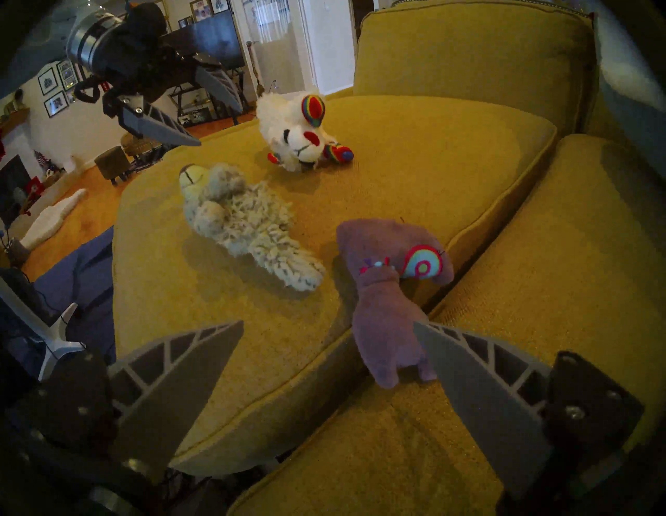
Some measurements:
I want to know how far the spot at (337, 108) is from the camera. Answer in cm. The depth is 50.3 cm.
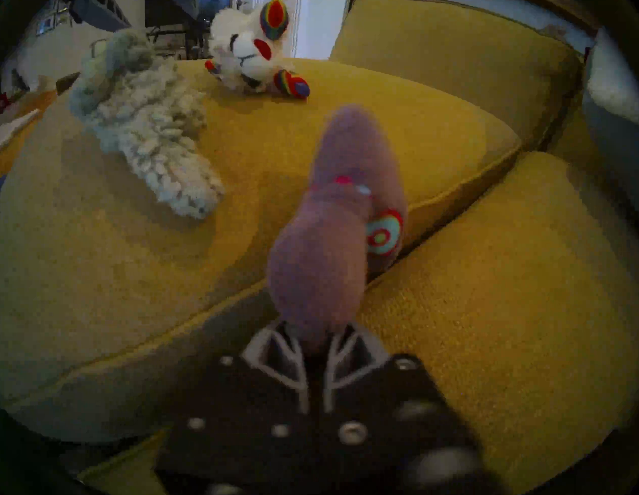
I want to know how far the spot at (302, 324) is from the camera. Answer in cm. The depth is 8.3 cm.
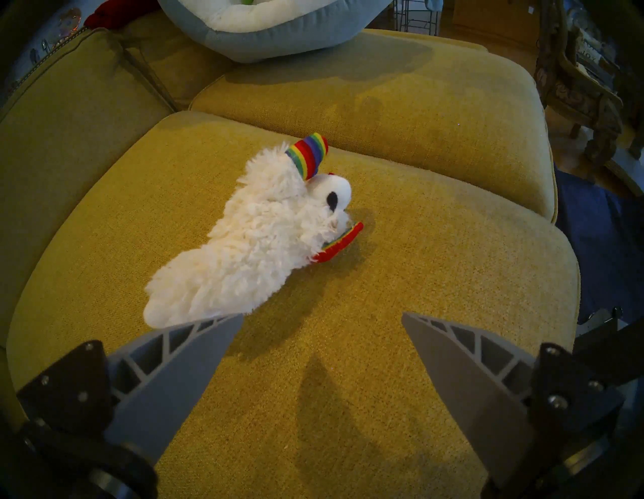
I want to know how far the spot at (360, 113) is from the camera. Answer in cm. The depth is 35.0 cm.
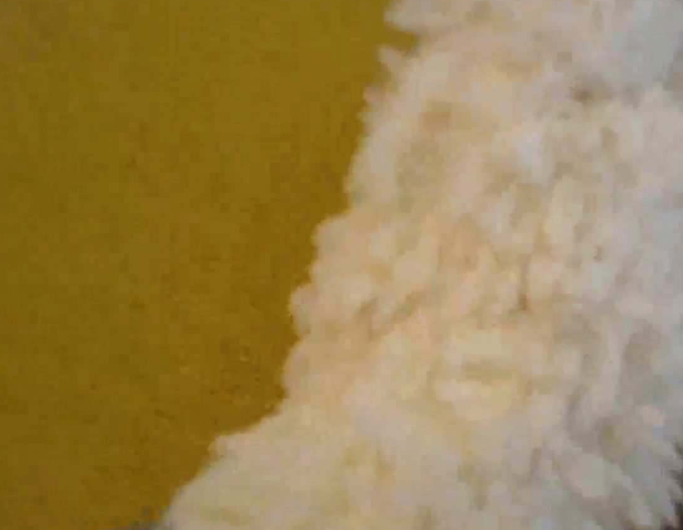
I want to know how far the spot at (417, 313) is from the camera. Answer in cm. The depth is 7.1 cm.
